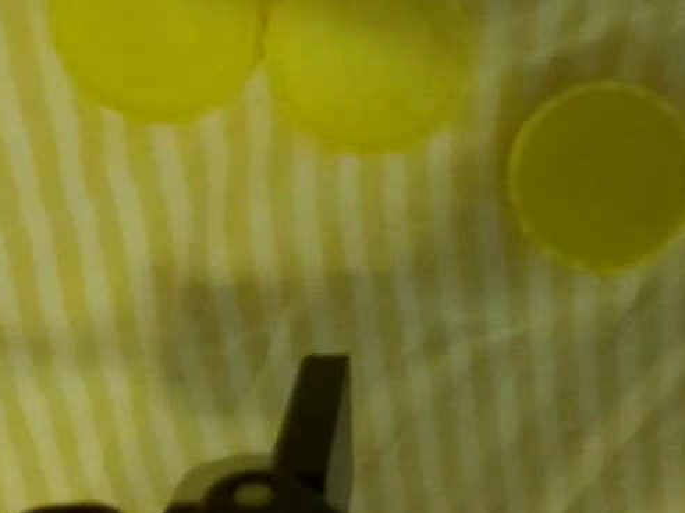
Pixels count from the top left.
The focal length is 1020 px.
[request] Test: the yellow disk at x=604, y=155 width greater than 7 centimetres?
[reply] No
